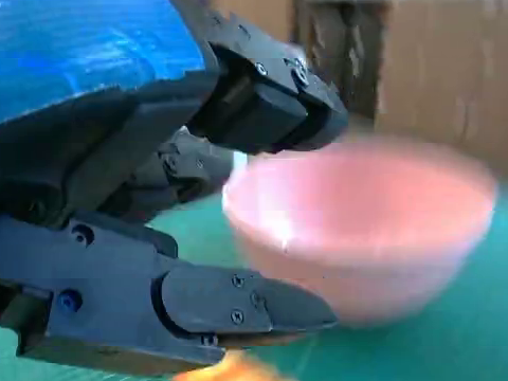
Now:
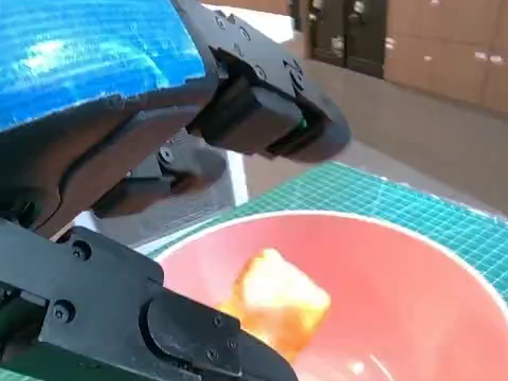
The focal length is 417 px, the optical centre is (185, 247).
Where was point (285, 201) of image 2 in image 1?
hidden
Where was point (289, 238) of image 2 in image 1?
[325, 171]
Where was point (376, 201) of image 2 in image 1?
hidden
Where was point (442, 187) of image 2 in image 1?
hidden
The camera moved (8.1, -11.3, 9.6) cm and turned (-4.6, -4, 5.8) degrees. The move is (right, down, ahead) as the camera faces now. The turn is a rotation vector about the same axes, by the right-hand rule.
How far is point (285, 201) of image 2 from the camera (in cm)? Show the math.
In image 1: hidden, so can't triangulate
Depth by eye: about 46.9 cm
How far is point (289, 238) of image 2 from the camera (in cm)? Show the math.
In image 1: (325, 171)
Lens distortion: small
Corrected for the turn = (325, 171) rotated by (4.6, 4, -5.8) degrees = (351, 117)
Parallax in y = 117 - 238 = -121 px
Pixels from centre = 117 - 247 = -130 px
Depth = (focal length * move down - pixels from centre * move ahead) / parallax = (417 * (-11.3) - (-130) * 9.6) / (-121) = (-4712.1 - (-1248)) / (-121) = -3464.1 / (-121) = 28.6 cm
